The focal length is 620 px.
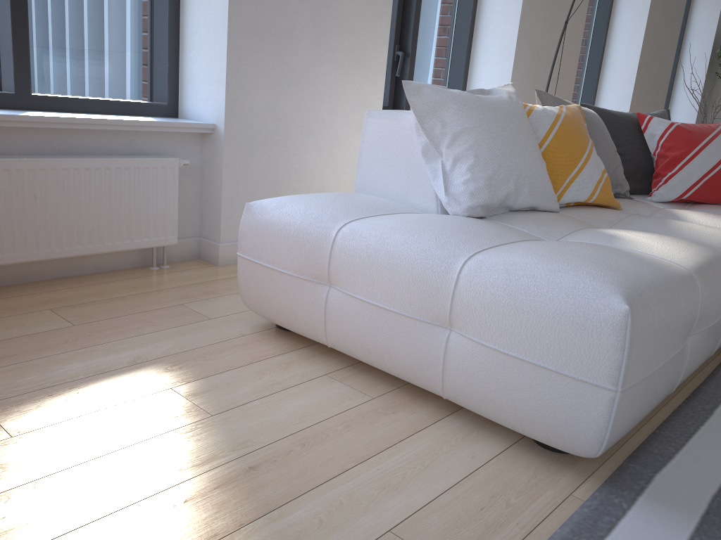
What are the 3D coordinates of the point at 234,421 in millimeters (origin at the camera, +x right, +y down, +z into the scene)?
(-293, 353, 1454)

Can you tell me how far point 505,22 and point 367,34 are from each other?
150 cm

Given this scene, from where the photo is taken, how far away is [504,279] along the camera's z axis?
1401mm

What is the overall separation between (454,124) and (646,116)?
58.5 inches

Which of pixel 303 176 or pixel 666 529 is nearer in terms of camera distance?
pixel 666 529

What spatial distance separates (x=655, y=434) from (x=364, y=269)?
2.77ft

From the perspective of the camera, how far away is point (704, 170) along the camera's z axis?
2.81 meters

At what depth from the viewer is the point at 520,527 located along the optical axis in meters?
1.17

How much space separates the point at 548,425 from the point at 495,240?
19.7 inches

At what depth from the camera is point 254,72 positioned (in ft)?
8.62

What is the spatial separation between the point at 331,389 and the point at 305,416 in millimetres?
165

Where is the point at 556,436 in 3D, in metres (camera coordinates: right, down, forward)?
(0.43, 0.36, 1.36)

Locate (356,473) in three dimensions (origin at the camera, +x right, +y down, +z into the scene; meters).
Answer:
(-0.01, 0.42, 1.30)

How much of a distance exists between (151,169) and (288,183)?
0.69m

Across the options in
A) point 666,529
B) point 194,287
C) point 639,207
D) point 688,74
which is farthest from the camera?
point 688,74

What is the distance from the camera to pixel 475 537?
1134mm

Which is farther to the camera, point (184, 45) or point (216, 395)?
point (184, 45)

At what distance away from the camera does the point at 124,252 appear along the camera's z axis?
2529mm

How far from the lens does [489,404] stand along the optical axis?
1.46 meters

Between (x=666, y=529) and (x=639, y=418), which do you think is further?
(x=639, y=418)

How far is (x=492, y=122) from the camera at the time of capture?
2.01 meters

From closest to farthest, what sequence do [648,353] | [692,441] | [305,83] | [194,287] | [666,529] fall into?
[666,529]
[648,353]
[692,441]
[194,287]
[305,83]

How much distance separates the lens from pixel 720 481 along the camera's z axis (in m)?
1.37
